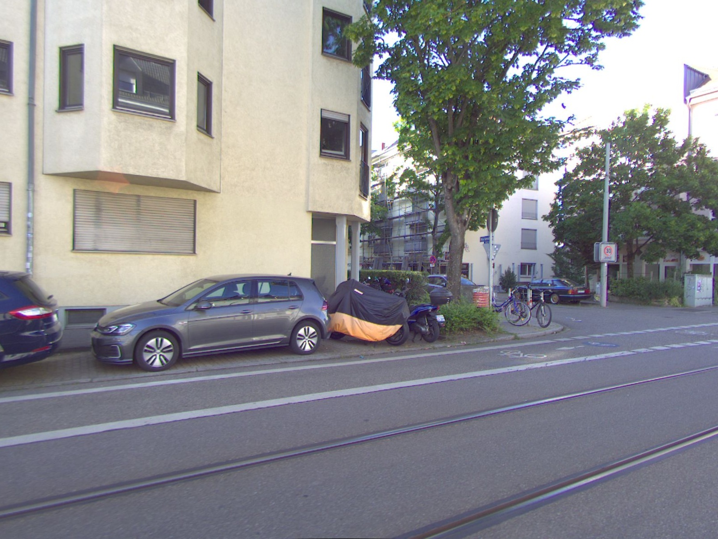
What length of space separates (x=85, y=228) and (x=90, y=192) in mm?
765

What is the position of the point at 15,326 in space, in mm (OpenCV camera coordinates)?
(-4481, 718, 5633)

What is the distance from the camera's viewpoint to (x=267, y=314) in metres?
7.82

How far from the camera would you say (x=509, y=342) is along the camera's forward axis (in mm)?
9737

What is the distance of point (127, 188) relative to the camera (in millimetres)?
9835

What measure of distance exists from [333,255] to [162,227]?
4723 millimetres

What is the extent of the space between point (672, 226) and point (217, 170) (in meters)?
22.8

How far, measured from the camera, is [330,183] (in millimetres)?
12403

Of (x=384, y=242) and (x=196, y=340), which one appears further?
(x=384, y=242)

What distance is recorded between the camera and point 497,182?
11.0 metres

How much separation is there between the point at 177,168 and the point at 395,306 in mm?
5468

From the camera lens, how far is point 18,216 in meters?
8.80

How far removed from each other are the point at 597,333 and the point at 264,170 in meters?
9.38

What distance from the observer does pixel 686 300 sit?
2360 centimetres

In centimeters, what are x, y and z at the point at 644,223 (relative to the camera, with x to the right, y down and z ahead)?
(1494, -230, 2360)

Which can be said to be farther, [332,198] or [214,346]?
[332,198]

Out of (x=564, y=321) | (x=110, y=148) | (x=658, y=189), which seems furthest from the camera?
(x=658, y=189)

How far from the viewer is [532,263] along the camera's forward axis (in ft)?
142

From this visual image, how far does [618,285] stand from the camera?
82.5ft

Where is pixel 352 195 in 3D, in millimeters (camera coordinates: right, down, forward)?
(-206, -2069, 12831)

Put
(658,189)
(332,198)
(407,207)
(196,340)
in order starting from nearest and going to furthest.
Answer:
1. (196,340)
2. (332,198)
3. (658,189)
4. (407,207)

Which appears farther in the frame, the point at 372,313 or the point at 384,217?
the point at 384,217

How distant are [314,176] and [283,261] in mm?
2408
